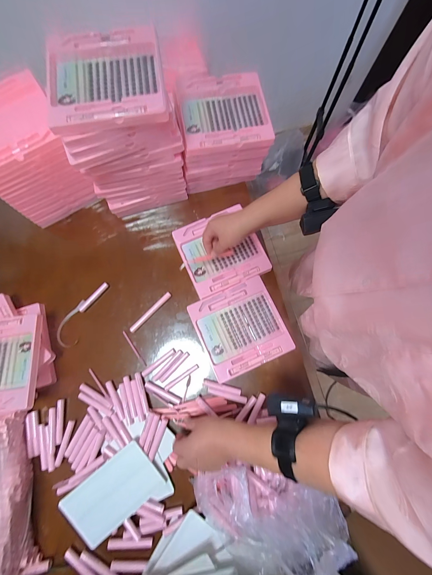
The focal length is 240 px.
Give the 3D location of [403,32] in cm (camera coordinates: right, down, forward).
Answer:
(89.5, -122.0, 114.7)

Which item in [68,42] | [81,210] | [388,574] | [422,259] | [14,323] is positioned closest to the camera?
[422,259]

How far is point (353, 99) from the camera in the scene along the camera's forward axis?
138.9 centimetres

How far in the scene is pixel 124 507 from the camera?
472mm

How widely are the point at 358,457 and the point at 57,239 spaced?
77.6 cm

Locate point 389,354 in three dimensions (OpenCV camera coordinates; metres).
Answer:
(0.181, 0.070, 0.250)

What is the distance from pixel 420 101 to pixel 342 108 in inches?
62.94

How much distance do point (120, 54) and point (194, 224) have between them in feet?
1.092

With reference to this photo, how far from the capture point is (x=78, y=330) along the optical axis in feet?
1.870

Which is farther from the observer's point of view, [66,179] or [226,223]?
[66,179]

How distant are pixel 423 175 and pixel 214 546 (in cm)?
65.9

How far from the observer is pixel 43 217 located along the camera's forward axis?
609mm

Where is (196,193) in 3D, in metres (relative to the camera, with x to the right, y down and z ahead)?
(-0.054, -0.256, 0.654)

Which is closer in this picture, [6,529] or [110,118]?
[110,118]

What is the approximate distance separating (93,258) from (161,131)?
1.294ft

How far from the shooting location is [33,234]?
0.656 meters

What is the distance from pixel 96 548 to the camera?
1.503 ft

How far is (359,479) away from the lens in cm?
27.2

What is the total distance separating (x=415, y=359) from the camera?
22.4 centimetres

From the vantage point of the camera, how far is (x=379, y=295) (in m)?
0.268

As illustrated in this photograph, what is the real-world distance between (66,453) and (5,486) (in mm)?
107

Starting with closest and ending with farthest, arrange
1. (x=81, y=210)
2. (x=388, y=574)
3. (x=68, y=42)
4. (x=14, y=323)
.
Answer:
(x=388, y=574), (x=68, y=42), (x=14, y=323), (x=81, y=210)

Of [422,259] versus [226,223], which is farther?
[226,223]
